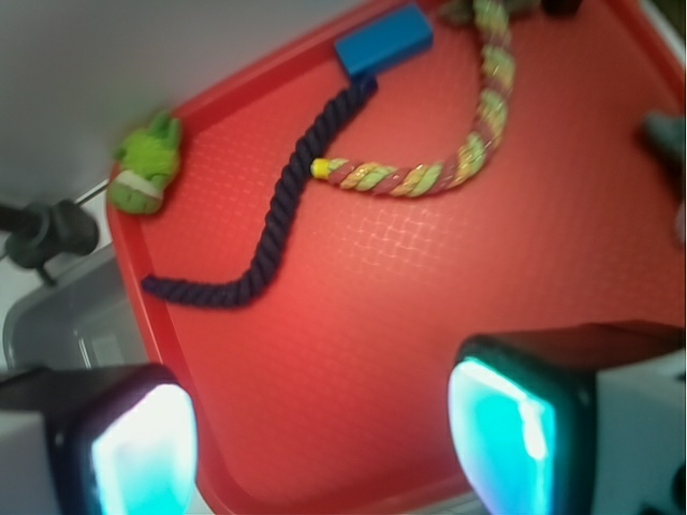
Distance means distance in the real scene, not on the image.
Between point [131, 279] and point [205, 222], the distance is 6.4 cm.
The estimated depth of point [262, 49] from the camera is 23.4 cm.
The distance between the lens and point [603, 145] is 19.6 cm.
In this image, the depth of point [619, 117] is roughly 19.6 cm.
